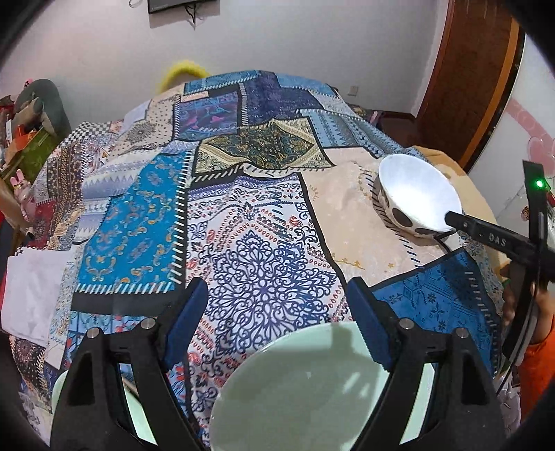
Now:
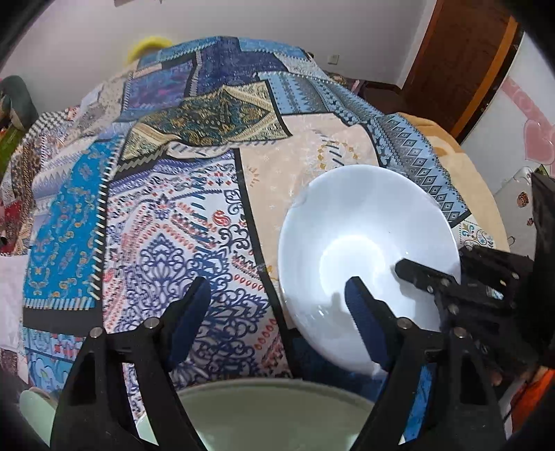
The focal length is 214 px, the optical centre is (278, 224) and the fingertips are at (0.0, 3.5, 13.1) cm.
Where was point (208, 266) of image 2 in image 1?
[289, 253]
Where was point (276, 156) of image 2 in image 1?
[329, 179]
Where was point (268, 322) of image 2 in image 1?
[337, 287]
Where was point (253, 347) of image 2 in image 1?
[327, 306]
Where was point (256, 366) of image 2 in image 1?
[329, 320]
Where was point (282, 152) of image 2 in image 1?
[332, 177]
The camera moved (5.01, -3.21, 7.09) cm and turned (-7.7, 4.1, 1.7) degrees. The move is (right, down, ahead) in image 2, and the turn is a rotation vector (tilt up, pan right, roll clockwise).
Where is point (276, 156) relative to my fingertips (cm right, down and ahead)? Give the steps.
In image 1: (329, 179)
Lens distortion: small
Without the rotation = (329, 179) rotated by (7.7, -4.1, -1.7) degrees = (313, 147)
Parallax in x = 313 - 276 = 37 px
Pixels from centre = 313 - 278 = 35 px
Depth = (focal length * move right - pixels from centre * move ahead) / parallax = (214 * 5.01 - 35 * 7.09) / 37 = (1072.14 - 248.15) / 37 = 823.99 / 37 = 22.3 cm
Right of the camera: about -0.2 cm
Down from the camera: about -7.3 cm
From the fingertips = (right, down, depth) - fingertips = (-0.2, -7.3, 22.3) - (0.0, 3.5, 13.1) = (-0.2, -10.8, 9.2) cm
Would closing now pinch that exact spot? no
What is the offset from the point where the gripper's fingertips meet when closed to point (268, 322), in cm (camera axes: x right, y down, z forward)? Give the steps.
In image 1: (337, 287)
Lens distortion: small
Without the rotation = (337, 287) rotated by (7.7, -4.1, -1.7) degrees = (321, 255)
Parallax in y = 255 - 322 = -67 px
Pixels from centre = 255 - 224 = 31 px
Depth = (focal length * move down - pixels from centre * move ahead) / parallax = (214 * (-3.21) - 31 * 7.09) / (-67) = (-686.94 - 219.79) / (-67) = -906.73 / (-67) = 13.5 cm
Right of the camera: about -0.6 cm
Down from the camera: about 6.7 cm
From the fingertips = (right, down, depth) - fingertips = (-0.6, 6.7, 13.5) - (0.0, 3.5, 13.1) = (-0.6, 3.2, 0.4) cm
Would closing now pinch that exact spot? no
